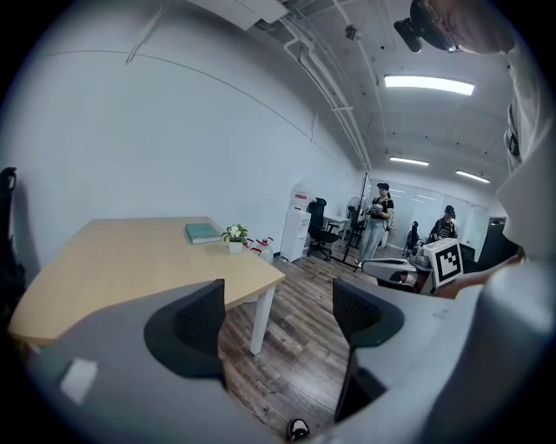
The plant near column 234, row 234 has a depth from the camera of 0.59 metres.
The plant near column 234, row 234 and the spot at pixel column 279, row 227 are 1.51 metres apart.
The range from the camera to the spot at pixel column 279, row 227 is 2.09 metres.
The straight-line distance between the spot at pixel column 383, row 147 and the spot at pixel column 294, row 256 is 4.88 metres.
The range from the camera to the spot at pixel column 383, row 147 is 3.56 metres.
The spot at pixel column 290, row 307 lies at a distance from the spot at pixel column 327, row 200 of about 2.64 metres.
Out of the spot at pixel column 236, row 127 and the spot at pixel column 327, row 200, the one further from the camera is the spot at pixel column 327, row 200.
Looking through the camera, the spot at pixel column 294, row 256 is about 2.16 metres away.
